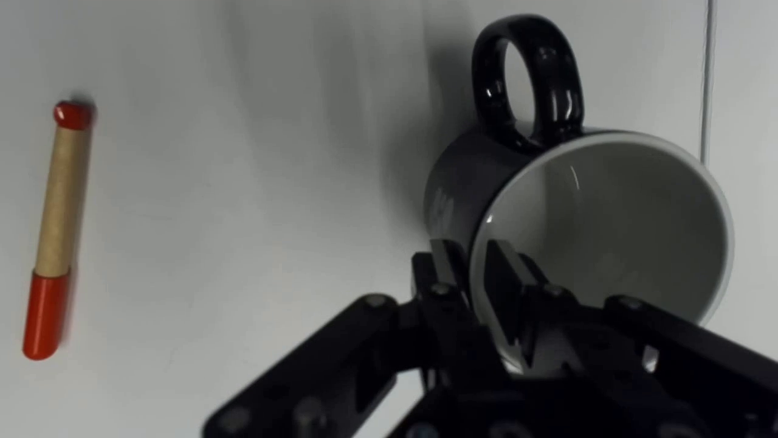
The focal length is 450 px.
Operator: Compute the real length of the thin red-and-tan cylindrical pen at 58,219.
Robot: close to 13.6 centimeters
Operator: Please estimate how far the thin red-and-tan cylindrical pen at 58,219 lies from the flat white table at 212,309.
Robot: I'd say 8.6 centimeters.
